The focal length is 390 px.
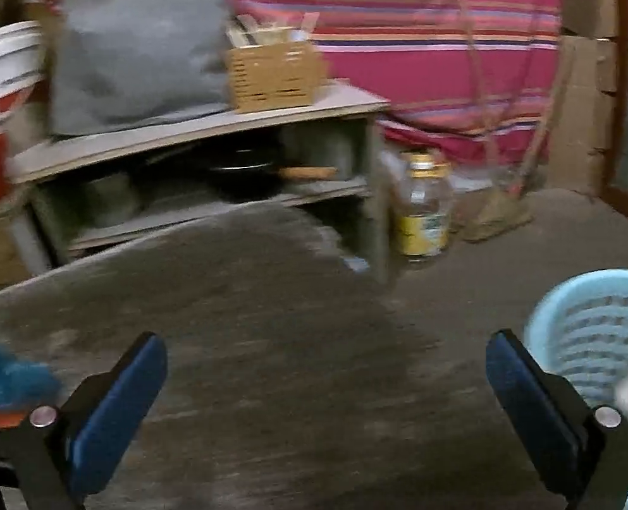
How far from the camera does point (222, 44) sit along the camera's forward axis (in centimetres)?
68.8

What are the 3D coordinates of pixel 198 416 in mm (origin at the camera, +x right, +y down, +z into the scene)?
(-79, 112, 244)

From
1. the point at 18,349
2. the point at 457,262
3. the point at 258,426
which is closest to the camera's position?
the point at 258,426

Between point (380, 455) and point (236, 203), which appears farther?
point (236, 203)

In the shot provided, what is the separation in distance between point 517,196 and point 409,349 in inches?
53.90

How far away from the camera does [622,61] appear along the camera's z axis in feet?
3.345

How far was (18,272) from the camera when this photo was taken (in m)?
0.577

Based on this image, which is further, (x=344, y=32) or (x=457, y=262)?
(x=457, y=262)

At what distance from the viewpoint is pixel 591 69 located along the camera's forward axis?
1182 millimetres

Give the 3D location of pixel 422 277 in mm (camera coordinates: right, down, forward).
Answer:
(320, 69, 1124)

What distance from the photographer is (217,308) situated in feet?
1.104

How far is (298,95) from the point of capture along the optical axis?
72.5 cm

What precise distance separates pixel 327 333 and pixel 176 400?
12.6 cm

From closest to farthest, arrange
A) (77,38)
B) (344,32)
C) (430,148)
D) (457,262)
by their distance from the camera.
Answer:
(77,38)
(344,32)
(457,262)
(430,148)

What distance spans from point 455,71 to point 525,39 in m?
0.361

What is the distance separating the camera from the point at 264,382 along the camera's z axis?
265mm

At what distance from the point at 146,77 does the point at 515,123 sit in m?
1.306

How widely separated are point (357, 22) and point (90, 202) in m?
0.875

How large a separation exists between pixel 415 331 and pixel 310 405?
0.323 feet

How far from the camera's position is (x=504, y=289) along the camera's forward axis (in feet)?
3.425

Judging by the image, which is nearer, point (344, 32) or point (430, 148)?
point (344, 32)

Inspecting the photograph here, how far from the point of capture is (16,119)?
0.710 metres

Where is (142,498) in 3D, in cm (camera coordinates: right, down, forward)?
(-10.6, 15.3, 19.1)
